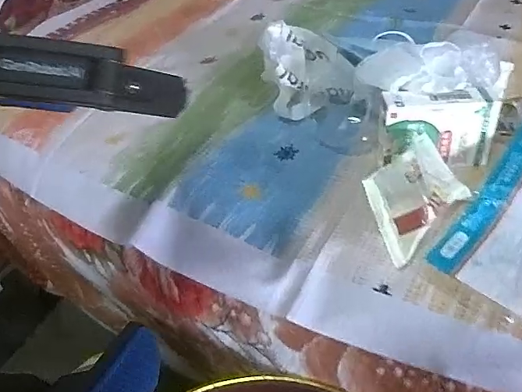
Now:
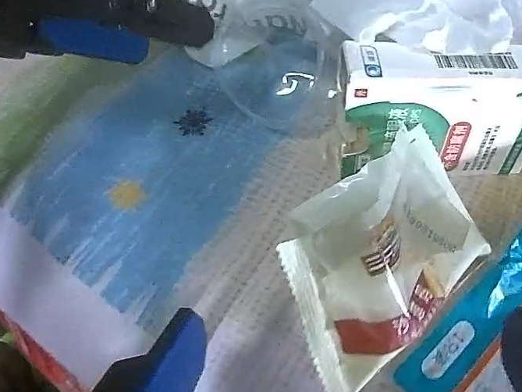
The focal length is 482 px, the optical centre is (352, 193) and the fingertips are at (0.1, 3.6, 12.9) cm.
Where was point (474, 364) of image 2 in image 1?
[470, 251]
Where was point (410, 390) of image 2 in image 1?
[435, 264]
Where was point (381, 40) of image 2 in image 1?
[401, 90]
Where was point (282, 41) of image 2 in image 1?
[337, 103]
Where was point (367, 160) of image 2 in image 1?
[399, 154]
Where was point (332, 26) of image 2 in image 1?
[372, 87]
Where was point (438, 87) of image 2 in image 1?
[432, 110]
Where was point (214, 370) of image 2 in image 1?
[324, 268]
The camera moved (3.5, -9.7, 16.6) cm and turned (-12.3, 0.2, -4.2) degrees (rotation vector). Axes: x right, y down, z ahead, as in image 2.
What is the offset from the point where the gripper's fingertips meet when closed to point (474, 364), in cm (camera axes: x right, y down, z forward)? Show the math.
Same point in image 1: (470, 251)
Lens distortion: large, but it has little effect on this depth
Corrected for the turn = (470, 251) rotated by (12.3, -0.2, 4.2) degrees = (467, 156)
Shift in y = 156 - 364 = -208 px
Pixels from centre = 156 - 193 = -37 px
Depth = (focal length · move down - pixels from centre · move ahead) / shift = (482 · (-9.7) - (-37) · 16.6) / (-208) = (-4675.4 - (-614.2)) / (-208) = -4061.2 / (-208) = 19.5 cm
Right of the camera ≈ 5.3 cm
Down from the camera ≈ 7.5 cm
Offset = (right, down, depth) - fingertips = (5.3, 7.5, 19.5) - (0.1, 3.6, 12.9) = (5.2, 3.9, 6.6) cm
If I closed now, would that point be between the fingertips? no
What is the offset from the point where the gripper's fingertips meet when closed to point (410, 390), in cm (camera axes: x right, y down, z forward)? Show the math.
Same point in image 1: (435, 264)
Lens distortion: large, but it has little effect on this depth
Corrected for the turn = (435, 264) rotated by (12.3, -0.2, 4.2) degrees = (431, 166)
Shift in y = 166 - 390 = -224 px
Pixels from centre = 166 - 193 = -27 px
Depth = (focal length · move down - pixels from centre · move ahead) / shift = (482 · (-9.7) - (-27) · 16.6) / (-224) = (-4675.4 - (-448.2)) / (-224) = -4227.2 / (-224) = 18.9 cm
Right of the camera ≈ 2.4 cm
Down from the camera ≈ 8.3 cm
Offset = (right, down, depth) - fingertips = (2.4, 8.3, 18.9) - (0.1, 3.6, 12.9) = (2.3, 4.7, 6.0) cm
If I closed now, would that point be between the fingertips? no
